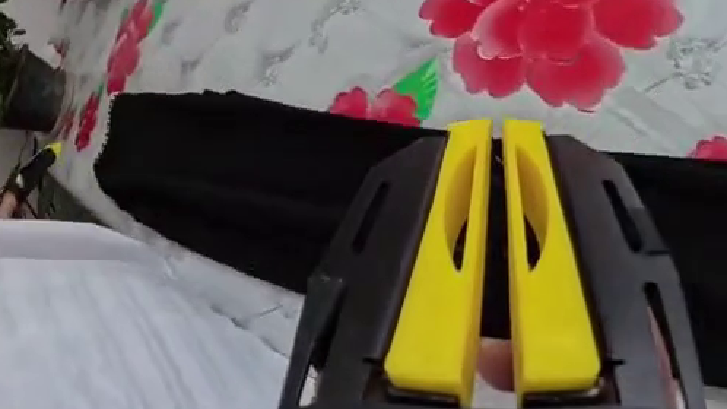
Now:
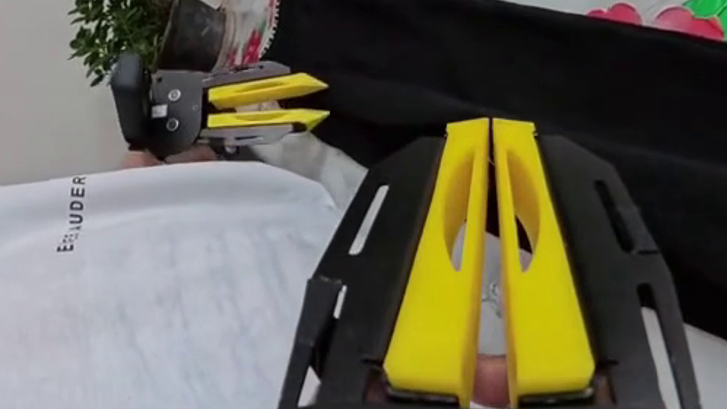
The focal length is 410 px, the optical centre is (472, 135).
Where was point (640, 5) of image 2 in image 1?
[368, 88]
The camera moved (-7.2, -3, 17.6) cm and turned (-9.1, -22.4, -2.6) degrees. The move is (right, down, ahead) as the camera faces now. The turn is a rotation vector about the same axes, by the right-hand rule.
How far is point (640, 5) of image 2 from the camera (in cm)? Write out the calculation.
Same point in image 1: (368, 88)
Lens distortion: too large to triangulate
Estimated depth: about 32.4 cm
